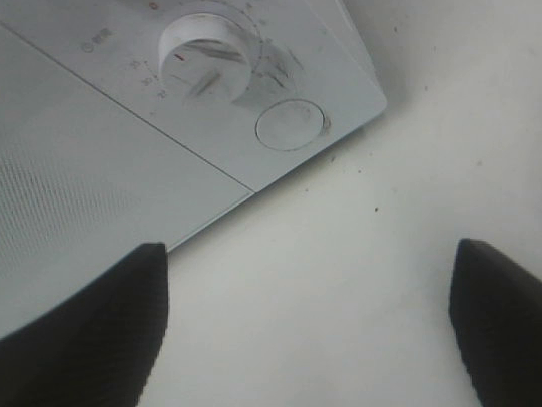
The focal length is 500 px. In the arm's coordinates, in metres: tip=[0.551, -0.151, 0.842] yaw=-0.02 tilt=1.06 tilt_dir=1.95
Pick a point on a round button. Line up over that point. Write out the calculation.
Round button: at (291, 125)
Going straight down, the gripper lands at: (463, 351)
Offset right in the picture: about -0.056 m
Offset up in the picture: about 0.108 m
Picture right, in the arm's axes = (cos(yaw), sin(yaw)) = (cos(-0.02), sin(-0.02)) = (1.000, -0.020)
Picture up, in the arm's axes = (-sin(yaw), cos(yaw)) = (0.020, 1.000)
Move = offset right * picture right + offset up * picture up = -0.056 * (1.000, -0.020) + 0.108 * (0.020, 1.000) = (-0.054, 0.109) m
New position = tip + move = (0.551, -0.151) + (-0.054, 0.109) = (0.497, -0.042) m
Distance to move = sqrt((-0.054)^2 + 0.109^2) = 0.122 m
Lined up before the move (within 0.02 m)? 0.122 >= 0.02, so no
